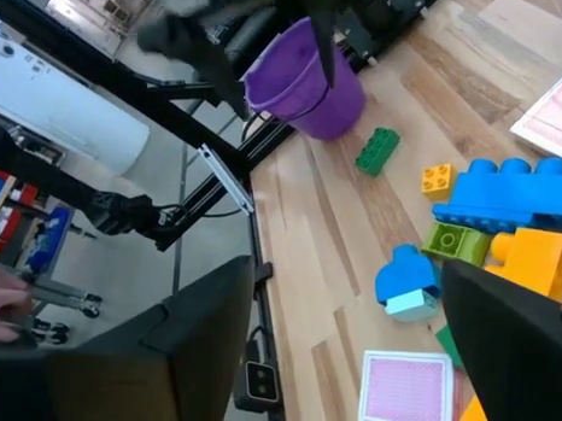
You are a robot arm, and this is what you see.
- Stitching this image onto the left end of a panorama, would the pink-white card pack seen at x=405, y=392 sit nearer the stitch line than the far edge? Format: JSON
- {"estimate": "yes"}
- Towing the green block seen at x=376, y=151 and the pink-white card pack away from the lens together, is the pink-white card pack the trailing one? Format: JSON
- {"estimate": "yes"}
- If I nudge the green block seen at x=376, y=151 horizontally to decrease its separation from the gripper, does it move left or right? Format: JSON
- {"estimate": "left"}
